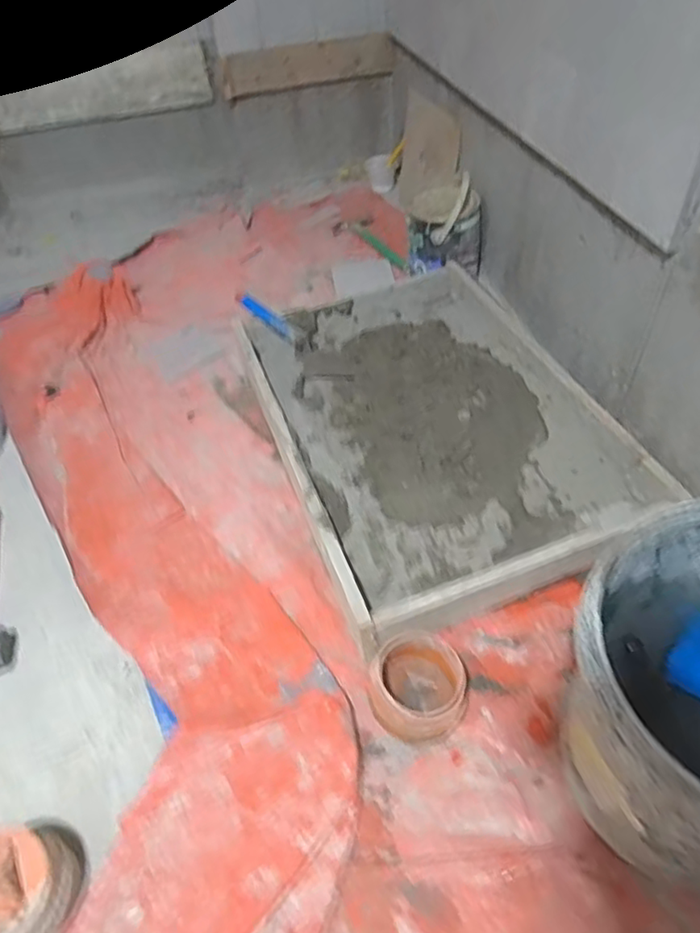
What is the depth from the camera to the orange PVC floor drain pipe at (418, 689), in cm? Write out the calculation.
Opposite edges: (417, 634), (417, 743)
Actual size across the line of sight ≈ 13.8 cm
Size in pixels = 743 − 634 = 109 px
Focal length ≈ 610 px
Depth = focal length × actual size ÷ size in pixels = 610 × 13.8 ÷ 109 = 77.2 cm
